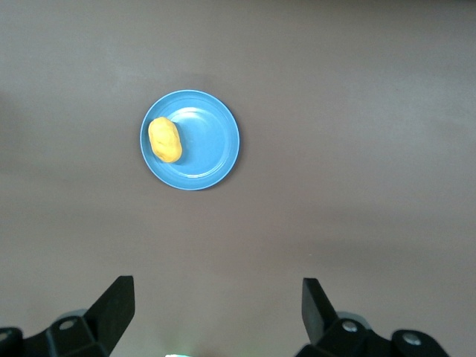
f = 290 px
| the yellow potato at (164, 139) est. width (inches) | 2.2 |
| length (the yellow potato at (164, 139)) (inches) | 3.5 |
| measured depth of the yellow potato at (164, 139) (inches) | 21.4 |
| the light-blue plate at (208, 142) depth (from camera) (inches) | 23.3 |
